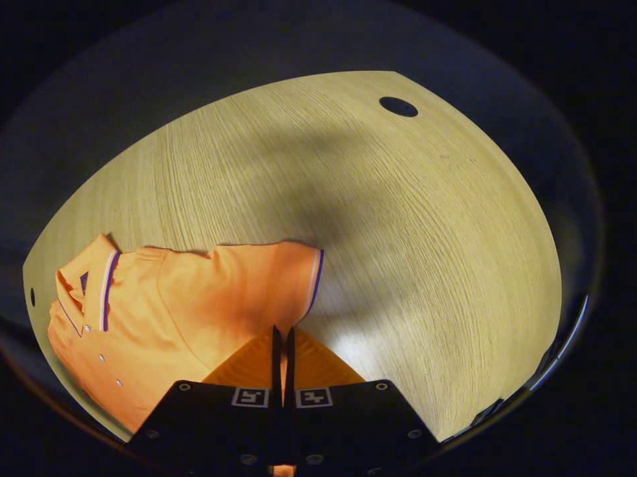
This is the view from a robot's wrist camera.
What is the direct line distance between the surface at (267, 195) and the surface at (321, 282) in centimeters? A rough figure will do.
Roughly 9 cm.
Assess if the surface at (264, 364) is at a larger distance from the camera than the surface at (434, 245). True or false?
False.
Along the viewing direction, how far away is the surface at (201, 147) in centimeters? A rough figure will do.
Roughly 18 cm.
distance camera the surface at (174, 246)
Use centimeters. A rough figure will do.
Roughly 15 cm.
